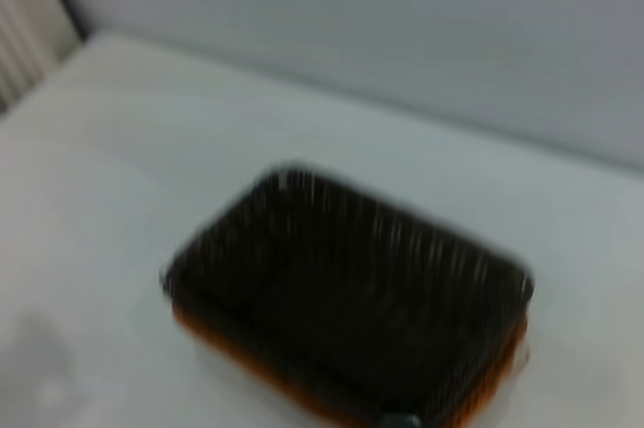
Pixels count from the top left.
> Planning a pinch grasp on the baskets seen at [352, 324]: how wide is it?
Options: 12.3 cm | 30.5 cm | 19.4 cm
19.4 cm
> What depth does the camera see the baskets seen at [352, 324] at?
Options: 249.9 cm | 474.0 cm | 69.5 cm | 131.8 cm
69.5 cm
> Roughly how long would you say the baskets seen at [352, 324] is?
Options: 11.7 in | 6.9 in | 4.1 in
11.7 in
